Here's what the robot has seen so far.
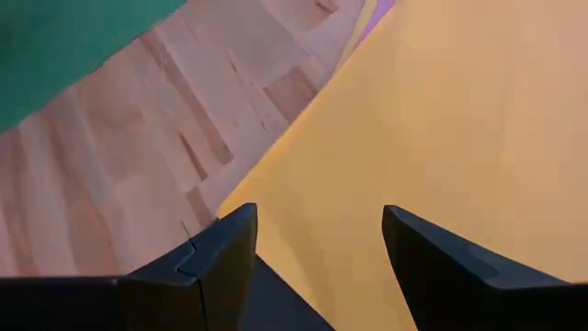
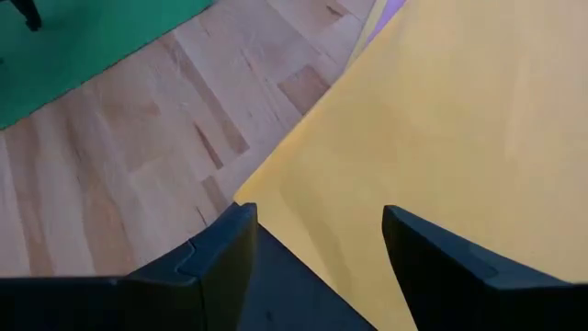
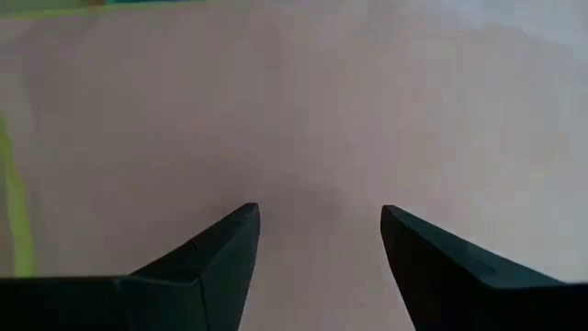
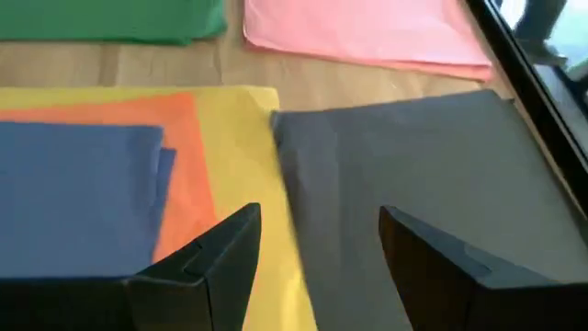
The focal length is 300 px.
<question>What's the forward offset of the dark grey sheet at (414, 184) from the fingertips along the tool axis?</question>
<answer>About 6.0 inches, forward only.</answer>
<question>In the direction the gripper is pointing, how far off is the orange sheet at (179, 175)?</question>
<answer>Roughly 4.4 inches.</answer>
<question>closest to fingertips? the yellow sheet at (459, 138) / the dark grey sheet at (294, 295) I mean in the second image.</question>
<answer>Go with the dark grey sheet.</answer>
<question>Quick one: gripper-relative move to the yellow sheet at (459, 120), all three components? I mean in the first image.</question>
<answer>Should be 3.5 inches right, 0.8 inches up and 3.2 inches forward.</answer>
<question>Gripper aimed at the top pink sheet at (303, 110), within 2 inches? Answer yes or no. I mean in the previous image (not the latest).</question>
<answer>yes</answer>
